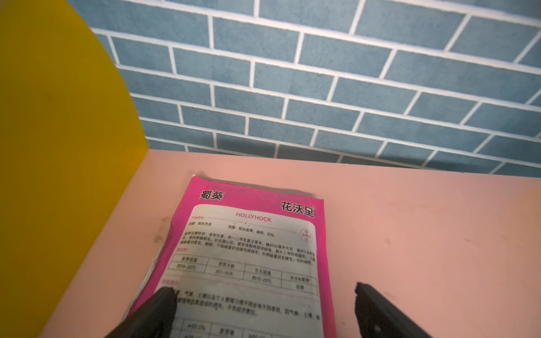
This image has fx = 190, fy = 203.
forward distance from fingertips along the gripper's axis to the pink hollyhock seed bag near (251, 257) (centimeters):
2.4
